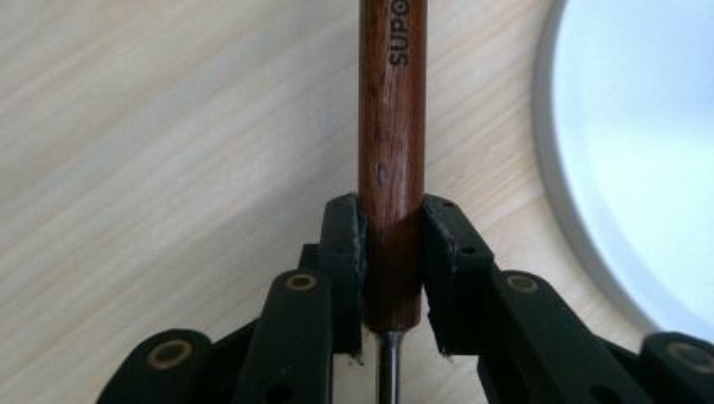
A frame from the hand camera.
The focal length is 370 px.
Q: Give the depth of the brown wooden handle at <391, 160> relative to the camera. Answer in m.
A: About 0.089 metres from the camera.
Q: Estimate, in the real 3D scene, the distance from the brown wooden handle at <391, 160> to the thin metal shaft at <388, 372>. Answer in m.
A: About 0.052 metres apart.
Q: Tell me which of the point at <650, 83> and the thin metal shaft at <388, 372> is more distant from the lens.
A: I'd go with the point at <650, 83>.
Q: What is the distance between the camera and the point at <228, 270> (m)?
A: Depth: 0.134 metres.
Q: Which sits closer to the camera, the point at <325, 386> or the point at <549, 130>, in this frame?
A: That's the point at <325, 386>.
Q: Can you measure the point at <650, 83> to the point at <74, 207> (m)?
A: Close to 0.215 metres.
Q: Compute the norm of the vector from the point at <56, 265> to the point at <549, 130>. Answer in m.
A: 0.186 metres or so.
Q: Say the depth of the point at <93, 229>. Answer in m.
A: 0.135 metres or so.
